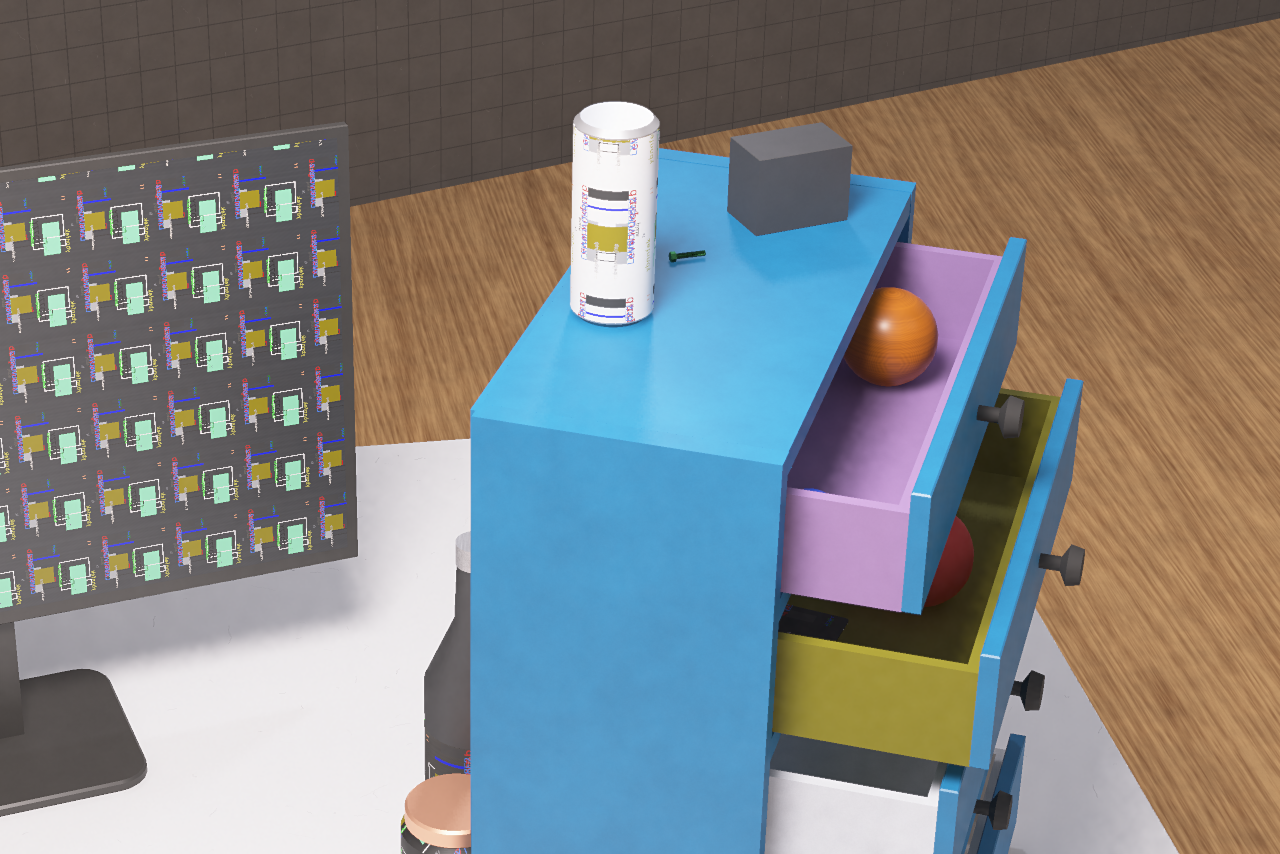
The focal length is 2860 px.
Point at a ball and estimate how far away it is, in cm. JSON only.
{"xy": [893, 338], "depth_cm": 191.2}
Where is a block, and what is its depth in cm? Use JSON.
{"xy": [789, 178], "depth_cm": 191.6}
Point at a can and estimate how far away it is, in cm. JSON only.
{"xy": [614, 213], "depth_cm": 175.9}
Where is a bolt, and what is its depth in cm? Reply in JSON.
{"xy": [676, 256], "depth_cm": 188.4}
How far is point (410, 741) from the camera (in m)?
2.312
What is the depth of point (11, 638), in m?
2.243
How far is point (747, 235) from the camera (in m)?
1.927
